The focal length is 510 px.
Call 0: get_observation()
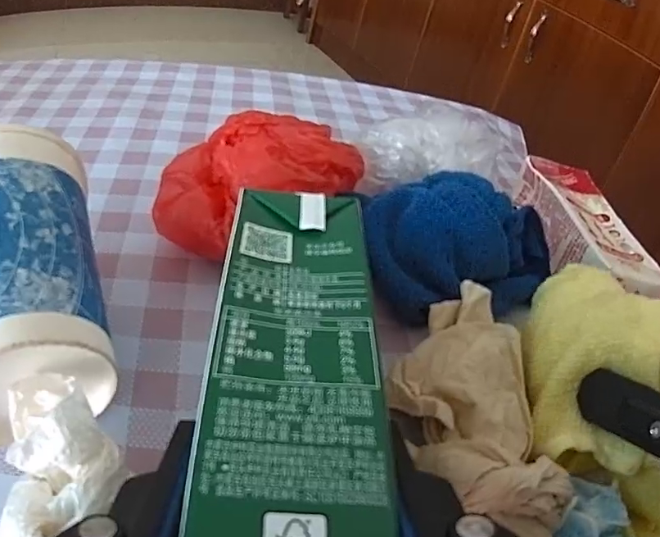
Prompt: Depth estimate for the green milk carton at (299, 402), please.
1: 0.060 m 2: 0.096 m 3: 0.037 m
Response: 2

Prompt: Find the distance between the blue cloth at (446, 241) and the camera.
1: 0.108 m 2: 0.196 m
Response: 2

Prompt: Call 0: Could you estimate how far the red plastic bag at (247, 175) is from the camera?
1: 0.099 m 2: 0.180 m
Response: 2

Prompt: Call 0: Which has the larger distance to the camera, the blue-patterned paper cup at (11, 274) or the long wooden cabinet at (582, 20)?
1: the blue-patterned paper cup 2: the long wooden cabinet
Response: 2

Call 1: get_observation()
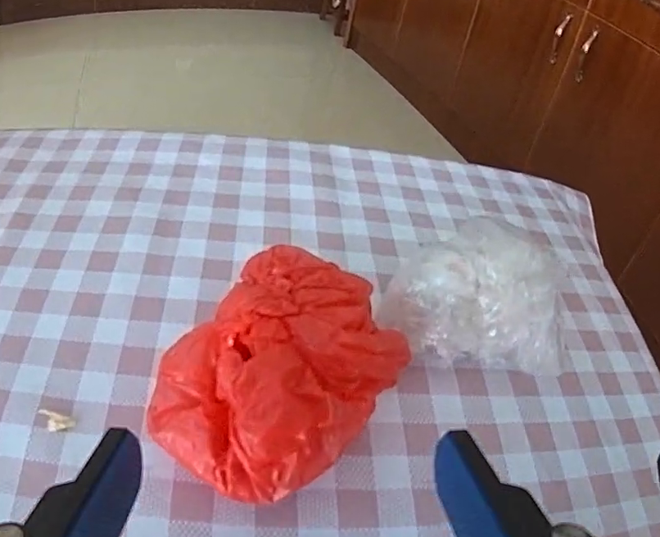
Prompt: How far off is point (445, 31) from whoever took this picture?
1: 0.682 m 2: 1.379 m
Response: 2

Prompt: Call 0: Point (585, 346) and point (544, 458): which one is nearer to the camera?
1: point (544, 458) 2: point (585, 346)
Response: 1

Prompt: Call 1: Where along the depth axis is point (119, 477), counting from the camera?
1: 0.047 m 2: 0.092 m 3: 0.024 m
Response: 2

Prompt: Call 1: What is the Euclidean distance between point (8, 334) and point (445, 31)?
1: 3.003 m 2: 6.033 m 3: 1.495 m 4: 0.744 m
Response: 3

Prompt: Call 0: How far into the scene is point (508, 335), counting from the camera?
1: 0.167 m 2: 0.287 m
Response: 1

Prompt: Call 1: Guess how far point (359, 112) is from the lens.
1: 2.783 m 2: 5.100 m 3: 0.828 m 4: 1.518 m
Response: 4

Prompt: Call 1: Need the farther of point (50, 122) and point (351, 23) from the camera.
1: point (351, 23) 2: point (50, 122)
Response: 1

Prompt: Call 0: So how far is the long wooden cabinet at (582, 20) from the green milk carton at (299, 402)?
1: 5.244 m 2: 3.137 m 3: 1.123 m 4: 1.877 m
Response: 3

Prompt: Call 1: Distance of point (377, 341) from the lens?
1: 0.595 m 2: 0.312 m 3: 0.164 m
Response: 3

